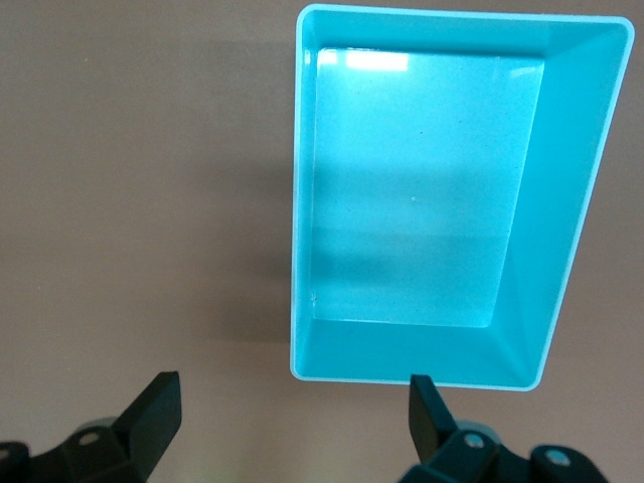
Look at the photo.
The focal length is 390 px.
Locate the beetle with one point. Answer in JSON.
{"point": null}
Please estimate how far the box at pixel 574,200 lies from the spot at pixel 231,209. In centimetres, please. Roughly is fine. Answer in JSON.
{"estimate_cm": 33}
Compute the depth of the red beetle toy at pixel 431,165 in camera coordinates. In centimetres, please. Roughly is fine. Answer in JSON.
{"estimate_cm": null}
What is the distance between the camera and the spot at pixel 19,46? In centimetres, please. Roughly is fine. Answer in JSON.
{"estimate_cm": 38}
